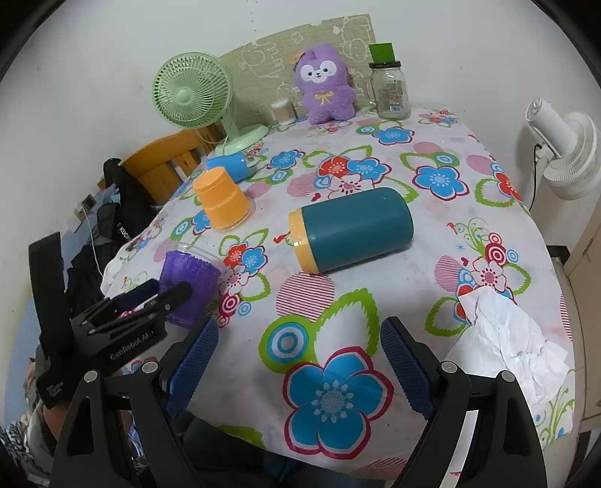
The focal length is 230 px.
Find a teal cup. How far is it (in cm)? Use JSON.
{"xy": [351, 228], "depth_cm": 18.8}
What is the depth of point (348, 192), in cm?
29.4
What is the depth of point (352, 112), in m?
0.476
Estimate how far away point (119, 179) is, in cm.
75.8
